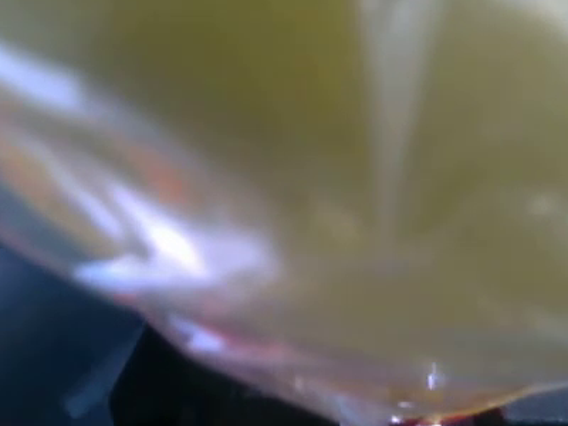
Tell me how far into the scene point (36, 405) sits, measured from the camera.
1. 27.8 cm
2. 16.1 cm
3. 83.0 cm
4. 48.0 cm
1

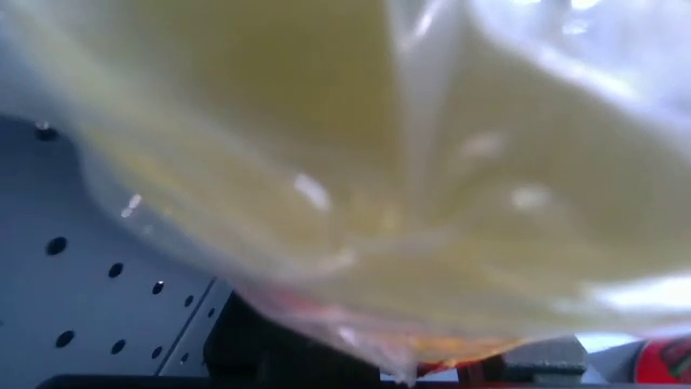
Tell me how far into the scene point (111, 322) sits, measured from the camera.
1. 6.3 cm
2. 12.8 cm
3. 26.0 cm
2

